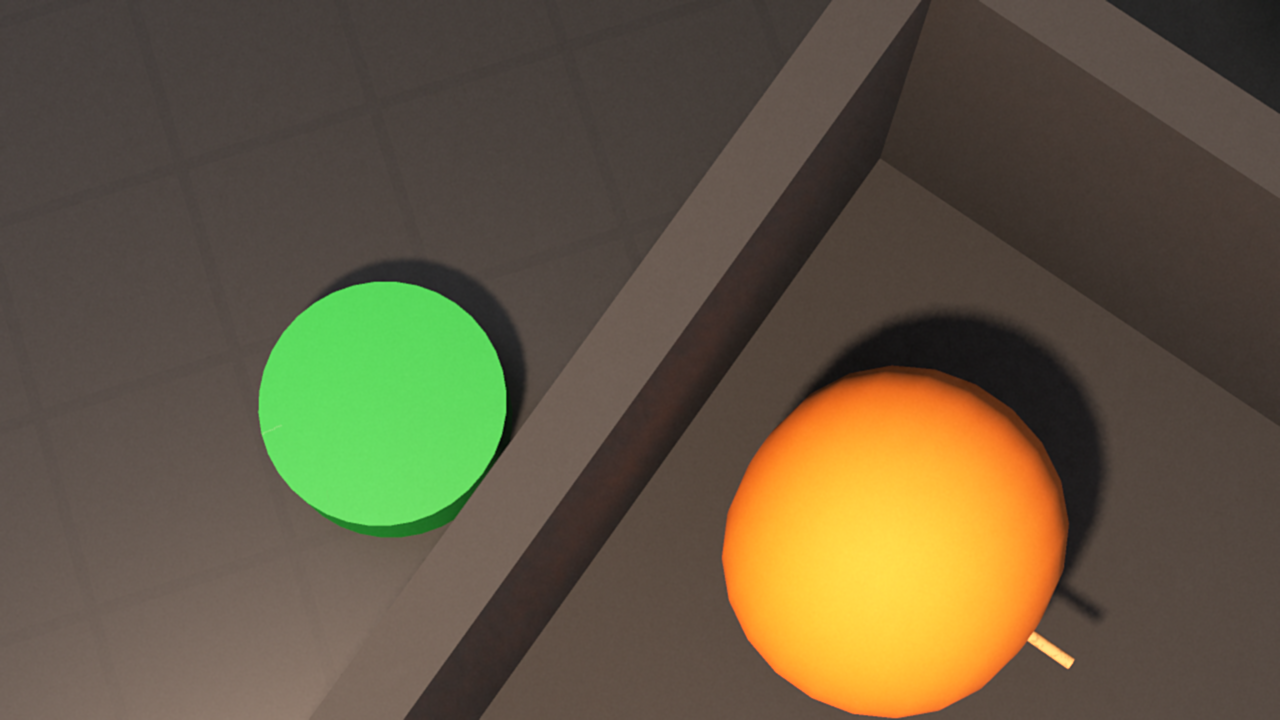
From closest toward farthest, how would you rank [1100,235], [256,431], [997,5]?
[997,5]
[1100,235]
[256,431]

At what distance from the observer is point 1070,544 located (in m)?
0.514

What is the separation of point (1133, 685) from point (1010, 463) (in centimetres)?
8.1

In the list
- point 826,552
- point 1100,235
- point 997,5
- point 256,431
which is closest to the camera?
point 997,5

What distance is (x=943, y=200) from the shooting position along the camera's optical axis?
1.736ft

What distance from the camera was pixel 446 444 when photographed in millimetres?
501

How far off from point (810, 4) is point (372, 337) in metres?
0.129

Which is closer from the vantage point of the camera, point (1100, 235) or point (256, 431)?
point (1100, 235)

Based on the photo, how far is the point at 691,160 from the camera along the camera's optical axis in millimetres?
535

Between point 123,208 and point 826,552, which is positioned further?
point 123,208

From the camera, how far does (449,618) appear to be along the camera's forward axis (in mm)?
395

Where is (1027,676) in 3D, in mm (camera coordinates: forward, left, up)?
(508, -84, -69)

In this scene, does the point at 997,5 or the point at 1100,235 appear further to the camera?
the point at 1100,235

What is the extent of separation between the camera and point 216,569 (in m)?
0.518

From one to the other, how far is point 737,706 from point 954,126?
0.437ft

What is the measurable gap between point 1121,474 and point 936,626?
0.090m

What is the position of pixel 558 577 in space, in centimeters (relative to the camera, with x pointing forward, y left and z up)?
(47.2, 1.6, -4.4)

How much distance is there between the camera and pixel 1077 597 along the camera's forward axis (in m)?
0.512

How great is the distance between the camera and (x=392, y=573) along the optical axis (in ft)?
1.697

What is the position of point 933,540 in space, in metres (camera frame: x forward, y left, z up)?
(0.443, -0.055, -0.034)

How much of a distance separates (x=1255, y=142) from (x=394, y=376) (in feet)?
0.625

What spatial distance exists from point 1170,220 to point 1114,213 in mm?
18

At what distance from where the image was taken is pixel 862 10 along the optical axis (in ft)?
1.363
